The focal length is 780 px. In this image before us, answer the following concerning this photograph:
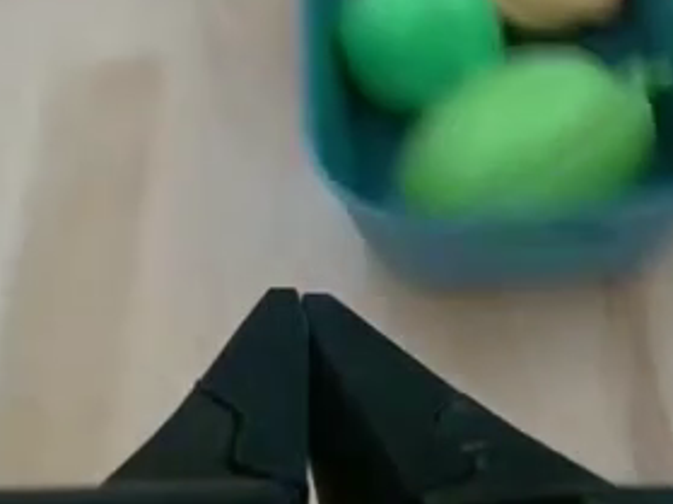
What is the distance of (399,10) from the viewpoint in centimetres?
20.3

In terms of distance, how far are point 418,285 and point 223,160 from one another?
0.257 feet

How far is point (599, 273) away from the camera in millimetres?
213

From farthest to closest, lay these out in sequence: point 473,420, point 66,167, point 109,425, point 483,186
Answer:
point 66,167 → point 109,425 → point 483,186 → point 473,420

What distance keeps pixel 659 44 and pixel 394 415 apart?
0.573 ft

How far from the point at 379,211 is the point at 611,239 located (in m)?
0.055

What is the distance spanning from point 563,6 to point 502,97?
0.040 m

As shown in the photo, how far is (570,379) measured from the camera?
20.9 cm

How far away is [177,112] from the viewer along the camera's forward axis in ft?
0.874

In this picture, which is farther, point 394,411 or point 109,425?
point 109,425

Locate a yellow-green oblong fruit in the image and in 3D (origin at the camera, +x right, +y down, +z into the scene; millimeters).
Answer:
(529, 133), at (45, -28, 191)

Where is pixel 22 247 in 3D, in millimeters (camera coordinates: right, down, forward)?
(-105, -1, 252)

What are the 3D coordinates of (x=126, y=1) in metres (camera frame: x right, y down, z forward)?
(-0.082, -0.098, 0.294)

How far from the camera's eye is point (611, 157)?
0.634 feet

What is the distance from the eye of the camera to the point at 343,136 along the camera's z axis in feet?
0.720

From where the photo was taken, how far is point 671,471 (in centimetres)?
19.7

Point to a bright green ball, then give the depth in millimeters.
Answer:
(416, 22), 203 millimeters

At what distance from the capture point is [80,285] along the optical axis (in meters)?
0.243

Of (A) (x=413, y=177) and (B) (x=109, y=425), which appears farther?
(B) (x=109, y=425)
